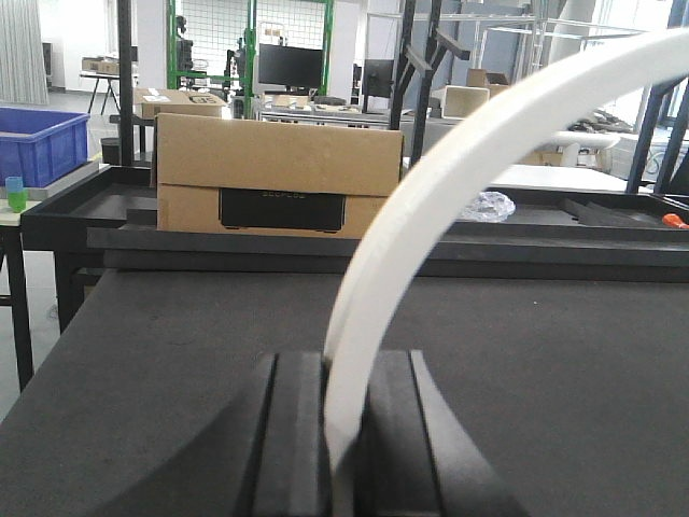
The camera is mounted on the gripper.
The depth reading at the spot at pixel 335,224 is 41.8 inches.
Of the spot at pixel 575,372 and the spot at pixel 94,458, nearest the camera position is the spot at pixel 94,458.
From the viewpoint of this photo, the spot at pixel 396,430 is 3.2 inches away.
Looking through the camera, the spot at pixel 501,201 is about 64.7 inches away.
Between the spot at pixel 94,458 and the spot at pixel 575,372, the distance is 25.9 inches.
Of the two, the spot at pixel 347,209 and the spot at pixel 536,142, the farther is the spot at pixel 347,209.
